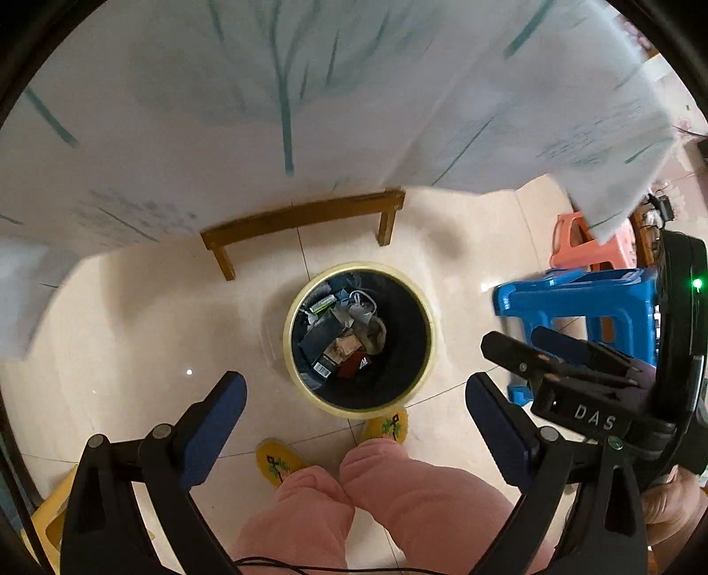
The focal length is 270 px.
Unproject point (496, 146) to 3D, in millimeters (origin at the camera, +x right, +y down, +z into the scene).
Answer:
(92, -98, 137)

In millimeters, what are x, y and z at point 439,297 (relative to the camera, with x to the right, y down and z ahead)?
(228, -3, 694)

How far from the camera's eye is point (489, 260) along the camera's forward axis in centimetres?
74.3

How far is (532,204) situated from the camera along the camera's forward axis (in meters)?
0.82

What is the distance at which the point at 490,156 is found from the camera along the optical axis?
150 mm

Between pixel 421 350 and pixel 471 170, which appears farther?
pixel 421 350

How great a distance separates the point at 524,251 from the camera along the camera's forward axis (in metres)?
0.78

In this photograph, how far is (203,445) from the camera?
0.07 m

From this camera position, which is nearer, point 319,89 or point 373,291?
point 319,89

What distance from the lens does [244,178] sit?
12.1cm

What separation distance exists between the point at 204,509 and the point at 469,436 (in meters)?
0.80

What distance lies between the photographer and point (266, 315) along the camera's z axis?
1.983ft

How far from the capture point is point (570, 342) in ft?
0.54

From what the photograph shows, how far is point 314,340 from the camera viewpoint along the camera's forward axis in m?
0.55

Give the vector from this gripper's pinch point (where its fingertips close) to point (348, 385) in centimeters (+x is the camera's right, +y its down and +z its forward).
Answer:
(-0.9, 14.1, 40.3)

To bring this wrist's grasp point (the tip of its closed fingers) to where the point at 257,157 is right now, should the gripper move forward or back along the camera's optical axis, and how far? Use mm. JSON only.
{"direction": "back", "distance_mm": 22}

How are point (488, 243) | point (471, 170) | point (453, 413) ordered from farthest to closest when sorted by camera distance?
1. point (488, 243)
2. point (453, 413)
3. point (471, 170)

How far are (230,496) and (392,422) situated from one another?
482mm

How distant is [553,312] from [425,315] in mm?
397

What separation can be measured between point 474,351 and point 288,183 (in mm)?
706

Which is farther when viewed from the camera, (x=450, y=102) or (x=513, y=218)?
(x=513, y=218)

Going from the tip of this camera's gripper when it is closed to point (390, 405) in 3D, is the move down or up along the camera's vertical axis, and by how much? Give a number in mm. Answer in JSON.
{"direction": "down", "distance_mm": 126}

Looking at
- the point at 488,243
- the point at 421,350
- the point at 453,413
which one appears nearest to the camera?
the point at 421,350

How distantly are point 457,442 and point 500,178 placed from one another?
724mm

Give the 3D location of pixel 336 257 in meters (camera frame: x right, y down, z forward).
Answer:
(-0.039, -0.099, 0.650)

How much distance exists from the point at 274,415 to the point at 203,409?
0.57 metres

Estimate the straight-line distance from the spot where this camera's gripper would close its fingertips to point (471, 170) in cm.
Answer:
16.2
